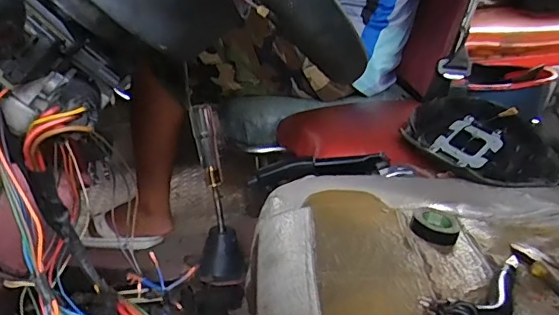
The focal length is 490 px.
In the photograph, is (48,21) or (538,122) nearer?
(48,21)

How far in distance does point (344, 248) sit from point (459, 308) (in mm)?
145

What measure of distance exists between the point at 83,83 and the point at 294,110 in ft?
2.339

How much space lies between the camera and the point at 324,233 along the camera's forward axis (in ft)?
1.781

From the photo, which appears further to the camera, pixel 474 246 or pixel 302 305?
pixel 474 246

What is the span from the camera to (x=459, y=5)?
3.334 ft

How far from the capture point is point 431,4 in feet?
3.709

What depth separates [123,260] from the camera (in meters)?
1.142

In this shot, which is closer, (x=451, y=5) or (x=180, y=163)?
(x=451, y=5)

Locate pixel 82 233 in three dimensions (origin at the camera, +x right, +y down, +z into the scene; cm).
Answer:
(-46.3, 17.9, 115.8)

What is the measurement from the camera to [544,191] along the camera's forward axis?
669 mm

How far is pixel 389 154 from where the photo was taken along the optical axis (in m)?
0.826

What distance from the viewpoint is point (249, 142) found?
40.90 inches

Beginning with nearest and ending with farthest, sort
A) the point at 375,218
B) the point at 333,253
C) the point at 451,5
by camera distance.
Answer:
the point at 333,253 < the point at 375,218 < the point at 451,5

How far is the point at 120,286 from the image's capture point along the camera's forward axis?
1.059 m

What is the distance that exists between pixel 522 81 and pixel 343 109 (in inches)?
18.07

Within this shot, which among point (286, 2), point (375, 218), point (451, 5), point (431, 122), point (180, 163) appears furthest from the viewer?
point (180, 163)

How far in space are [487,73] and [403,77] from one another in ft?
0.795

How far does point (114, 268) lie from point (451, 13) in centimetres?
92.8

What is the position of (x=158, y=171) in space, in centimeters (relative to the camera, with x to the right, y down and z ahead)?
(-28.3, 3.3, 114.8)

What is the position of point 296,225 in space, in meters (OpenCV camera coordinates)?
(0.020, 0.079, 0.571)

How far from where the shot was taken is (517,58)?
4.359 ft

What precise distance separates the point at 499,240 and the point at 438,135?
264 mm
